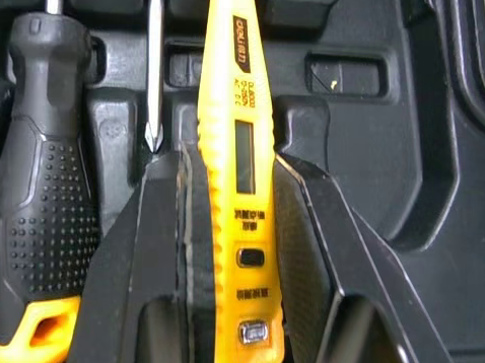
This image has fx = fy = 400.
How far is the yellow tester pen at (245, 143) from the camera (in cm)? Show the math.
Real size ≈ 1.7 cm
Endpoints: (199, 147), (273, 142)
Size in the image = √((273 − 199)² + (147 − 142)²) = 74 px
Depth = focal length × real size ÷ size in the image = 400 × 1.7 ÷ 74 = 9.2 cm
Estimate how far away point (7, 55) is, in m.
0.11
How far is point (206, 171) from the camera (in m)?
0.08
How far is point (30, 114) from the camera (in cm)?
9.2
